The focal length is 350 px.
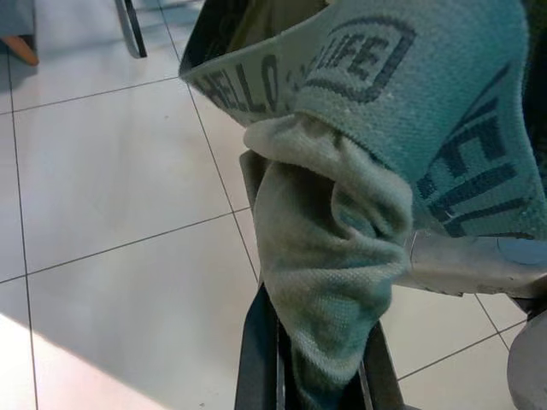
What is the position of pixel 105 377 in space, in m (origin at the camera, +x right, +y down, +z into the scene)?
(-0.396, 0.401, 0.796)

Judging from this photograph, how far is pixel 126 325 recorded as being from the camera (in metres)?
0.842

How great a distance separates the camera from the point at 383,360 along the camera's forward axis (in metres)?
0.062

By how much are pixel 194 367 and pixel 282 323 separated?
2.814ft

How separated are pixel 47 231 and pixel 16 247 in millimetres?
81

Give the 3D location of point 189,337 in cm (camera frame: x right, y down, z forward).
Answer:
(-21.1, 32.3, 84.1)

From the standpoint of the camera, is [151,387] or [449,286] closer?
[449,286]

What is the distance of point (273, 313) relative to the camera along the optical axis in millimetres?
65

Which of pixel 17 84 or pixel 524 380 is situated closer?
pixel 524 380

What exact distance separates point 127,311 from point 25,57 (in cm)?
82.5

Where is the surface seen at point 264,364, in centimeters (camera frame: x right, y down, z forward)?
(-0.2, 3.0, 6.5)

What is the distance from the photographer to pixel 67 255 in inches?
34.98

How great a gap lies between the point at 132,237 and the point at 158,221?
0.078 m

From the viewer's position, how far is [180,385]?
801 millimetres

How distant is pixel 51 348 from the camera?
811 mm

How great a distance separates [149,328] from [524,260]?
798 millimetres

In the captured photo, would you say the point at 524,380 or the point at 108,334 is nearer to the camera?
the point at 524,380

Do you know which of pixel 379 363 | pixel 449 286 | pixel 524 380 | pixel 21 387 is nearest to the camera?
pixel 379 363

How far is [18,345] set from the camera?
2.651ft

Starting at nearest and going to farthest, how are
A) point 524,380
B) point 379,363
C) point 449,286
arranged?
point 379,363 < point 524,380 < point 449,286

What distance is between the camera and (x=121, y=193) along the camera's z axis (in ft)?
3.151

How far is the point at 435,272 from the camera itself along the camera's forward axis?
0.361m

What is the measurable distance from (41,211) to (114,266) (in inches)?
10.15
